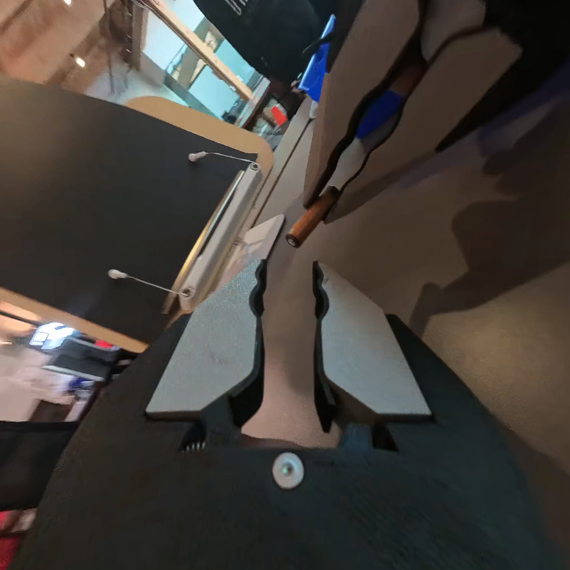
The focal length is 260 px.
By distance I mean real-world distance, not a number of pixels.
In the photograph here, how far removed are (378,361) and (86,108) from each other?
1.713 feet

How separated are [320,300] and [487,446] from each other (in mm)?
65

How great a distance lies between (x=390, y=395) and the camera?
0.07 m

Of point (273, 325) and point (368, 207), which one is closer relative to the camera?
point (368, 207)

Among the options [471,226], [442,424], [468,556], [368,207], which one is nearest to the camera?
[468,556]

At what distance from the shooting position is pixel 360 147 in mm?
347

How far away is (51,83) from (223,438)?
692.9 centimetres

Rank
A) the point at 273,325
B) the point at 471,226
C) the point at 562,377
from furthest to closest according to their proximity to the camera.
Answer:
the point at 273,325
the point at 471,226
the point at 562,377

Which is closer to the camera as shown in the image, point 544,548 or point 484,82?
point 544,548

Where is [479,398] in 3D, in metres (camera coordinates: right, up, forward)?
(0.091, -0.053, 0.121)

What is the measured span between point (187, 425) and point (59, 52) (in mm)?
6268

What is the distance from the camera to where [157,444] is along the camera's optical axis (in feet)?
0.19

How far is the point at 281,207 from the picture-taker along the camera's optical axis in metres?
0.48

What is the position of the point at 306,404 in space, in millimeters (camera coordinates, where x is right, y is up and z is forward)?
(17, -92, 203)

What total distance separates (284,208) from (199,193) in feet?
0.53

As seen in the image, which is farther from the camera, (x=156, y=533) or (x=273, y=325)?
(x=273, y=325)

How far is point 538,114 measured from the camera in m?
0.17

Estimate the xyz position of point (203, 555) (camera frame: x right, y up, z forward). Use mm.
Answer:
(-12, -41, 40)

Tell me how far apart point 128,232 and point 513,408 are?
1.233 feet

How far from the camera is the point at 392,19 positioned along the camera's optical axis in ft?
0.35

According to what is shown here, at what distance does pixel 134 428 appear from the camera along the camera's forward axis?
0.06 metres

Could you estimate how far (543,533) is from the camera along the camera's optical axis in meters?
0.04

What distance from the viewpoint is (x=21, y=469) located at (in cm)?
123.8
